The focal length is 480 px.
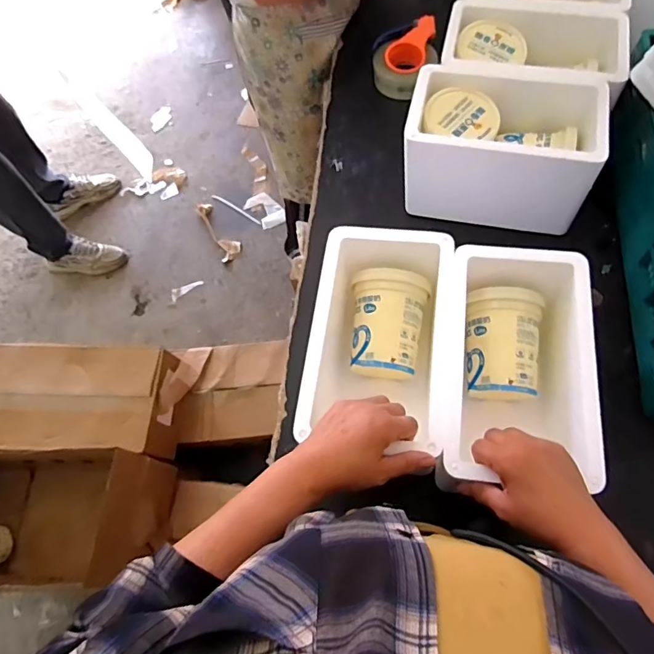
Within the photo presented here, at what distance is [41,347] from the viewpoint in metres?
1.219

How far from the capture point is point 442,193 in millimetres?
768

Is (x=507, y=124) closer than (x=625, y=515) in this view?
No

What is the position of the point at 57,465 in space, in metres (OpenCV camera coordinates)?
(-0.627, 0.325, 1.213)

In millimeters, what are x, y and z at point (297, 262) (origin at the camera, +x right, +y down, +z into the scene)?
(-49, -120, 875)

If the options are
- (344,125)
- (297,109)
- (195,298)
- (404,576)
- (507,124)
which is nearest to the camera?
(404,576)

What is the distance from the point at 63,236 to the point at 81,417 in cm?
85.3

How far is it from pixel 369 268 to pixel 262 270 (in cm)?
112.9

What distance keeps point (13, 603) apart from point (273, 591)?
61.40 inches

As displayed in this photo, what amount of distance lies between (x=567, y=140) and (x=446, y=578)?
2.197 feet

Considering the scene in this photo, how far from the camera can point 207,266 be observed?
179.1 centimetres

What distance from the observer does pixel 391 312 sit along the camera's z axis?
2.097 ft

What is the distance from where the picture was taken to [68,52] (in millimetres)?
2218

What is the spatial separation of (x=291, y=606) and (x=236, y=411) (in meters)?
1.000

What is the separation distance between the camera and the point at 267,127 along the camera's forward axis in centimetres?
119.0

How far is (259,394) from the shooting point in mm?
1255

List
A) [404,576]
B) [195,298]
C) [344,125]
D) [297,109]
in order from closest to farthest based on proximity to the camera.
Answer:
[404,576] < [344,125] < [297,109] < [195,298]

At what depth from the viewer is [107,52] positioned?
221.5cm

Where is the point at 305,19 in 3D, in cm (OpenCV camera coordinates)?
(-4.0, -63.5, 97.2)

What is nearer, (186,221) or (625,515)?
(625,515)

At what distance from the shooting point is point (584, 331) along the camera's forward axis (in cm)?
53.4

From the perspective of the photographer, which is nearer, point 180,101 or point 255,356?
point 255,356

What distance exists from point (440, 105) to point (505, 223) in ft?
0.732
